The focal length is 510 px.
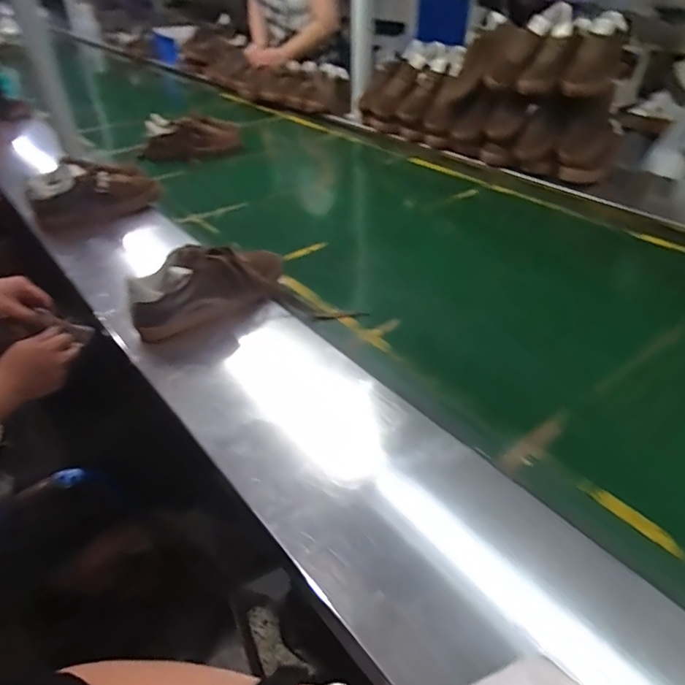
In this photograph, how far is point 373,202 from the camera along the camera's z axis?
1693mm

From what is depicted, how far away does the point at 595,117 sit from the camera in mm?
1136

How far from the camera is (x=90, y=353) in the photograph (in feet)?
2.921

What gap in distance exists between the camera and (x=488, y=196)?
1201 millimetres

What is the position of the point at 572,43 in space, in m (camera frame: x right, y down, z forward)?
(0.510, -0.664, 1.138)

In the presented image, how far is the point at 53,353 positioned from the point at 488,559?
29.15 inches

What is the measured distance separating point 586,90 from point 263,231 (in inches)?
30.94

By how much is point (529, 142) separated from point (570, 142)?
0.099 m

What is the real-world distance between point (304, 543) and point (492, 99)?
3.842 ft

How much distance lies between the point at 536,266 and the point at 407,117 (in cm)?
58.2

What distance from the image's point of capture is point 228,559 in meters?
1.254

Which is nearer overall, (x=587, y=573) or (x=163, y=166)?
(x=587, y=573)

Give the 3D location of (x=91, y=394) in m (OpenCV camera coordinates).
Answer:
(-0.433, 0.090, 0.886)

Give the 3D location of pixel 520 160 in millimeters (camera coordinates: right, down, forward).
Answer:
(434, -445, 1253)

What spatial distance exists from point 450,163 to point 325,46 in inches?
36.25

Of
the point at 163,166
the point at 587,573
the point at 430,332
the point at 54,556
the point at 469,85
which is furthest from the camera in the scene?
the point at 163,166

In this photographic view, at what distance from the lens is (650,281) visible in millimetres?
1200

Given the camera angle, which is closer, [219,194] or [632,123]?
[219,194]

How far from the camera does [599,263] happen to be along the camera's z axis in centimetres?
122.1

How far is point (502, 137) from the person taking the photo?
4.194ft

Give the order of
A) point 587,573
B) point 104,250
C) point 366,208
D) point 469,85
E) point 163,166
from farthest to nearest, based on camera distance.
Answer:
point 366,208 > point 163,166 > point 469,85 > point 104,250 > point 587,573

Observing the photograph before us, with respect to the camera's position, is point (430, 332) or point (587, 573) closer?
point (587, 573)

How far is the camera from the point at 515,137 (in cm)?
124.8
